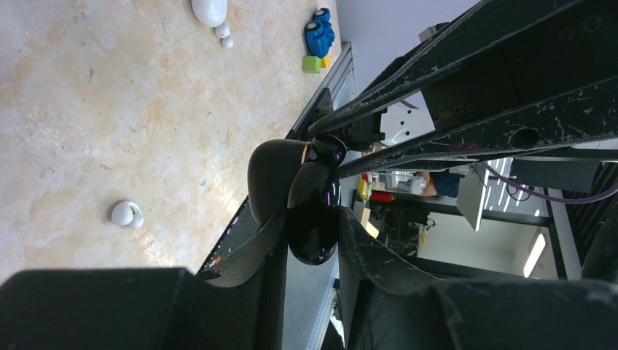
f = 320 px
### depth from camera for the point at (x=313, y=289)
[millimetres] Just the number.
727

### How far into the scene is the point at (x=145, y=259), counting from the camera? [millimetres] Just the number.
293

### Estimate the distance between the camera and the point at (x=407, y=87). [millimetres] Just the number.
130

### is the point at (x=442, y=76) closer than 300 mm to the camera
yes

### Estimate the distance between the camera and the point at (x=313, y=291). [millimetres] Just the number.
722

